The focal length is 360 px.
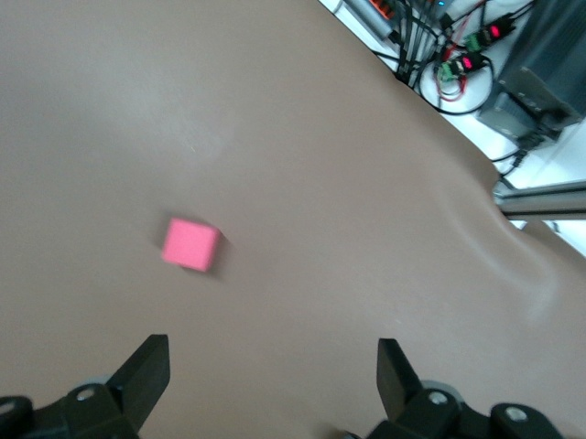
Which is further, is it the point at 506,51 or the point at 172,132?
the point at 506,51

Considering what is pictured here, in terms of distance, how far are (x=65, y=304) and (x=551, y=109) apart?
0.79 m

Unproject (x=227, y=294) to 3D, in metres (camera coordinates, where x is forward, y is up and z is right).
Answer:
(0.562, -0.113, -0.108)

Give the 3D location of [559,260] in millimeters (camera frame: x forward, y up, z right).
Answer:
(612, -64, 460)

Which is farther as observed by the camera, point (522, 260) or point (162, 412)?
point (522, 260)

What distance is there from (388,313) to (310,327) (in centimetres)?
13.1

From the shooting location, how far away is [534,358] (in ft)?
2.00

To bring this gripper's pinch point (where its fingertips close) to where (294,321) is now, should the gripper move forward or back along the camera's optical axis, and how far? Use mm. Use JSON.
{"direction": "forward", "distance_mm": 407}

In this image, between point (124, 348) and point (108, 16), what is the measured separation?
0.52m

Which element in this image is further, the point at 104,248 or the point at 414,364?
the point at 414,364

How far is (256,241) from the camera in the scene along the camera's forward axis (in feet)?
1.86

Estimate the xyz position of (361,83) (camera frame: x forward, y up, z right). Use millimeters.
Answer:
(582, 230, 108)

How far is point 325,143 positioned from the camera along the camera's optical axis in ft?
1.89

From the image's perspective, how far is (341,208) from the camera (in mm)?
579

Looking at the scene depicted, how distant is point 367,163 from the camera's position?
0.58 m

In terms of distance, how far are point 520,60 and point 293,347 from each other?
1.812ft

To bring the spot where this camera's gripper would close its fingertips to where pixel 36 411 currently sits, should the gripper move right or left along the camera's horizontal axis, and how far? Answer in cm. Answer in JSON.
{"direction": "left", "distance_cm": 6.8}

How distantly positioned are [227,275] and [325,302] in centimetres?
16.3

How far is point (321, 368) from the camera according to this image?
575 mm

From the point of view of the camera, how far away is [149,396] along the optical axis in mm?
132

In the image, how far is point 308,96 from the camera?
575 millimetres

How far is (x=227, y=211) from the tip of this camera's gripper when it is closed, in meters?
0.42

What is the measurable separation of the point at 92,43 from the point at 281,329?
1.763 ft

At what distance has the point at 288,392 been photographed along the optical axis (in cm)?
57.0

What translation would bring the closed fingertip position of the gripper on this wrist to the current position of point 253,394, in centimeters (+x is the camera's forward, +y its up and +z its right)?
(40.0, -21.2, -5.8)
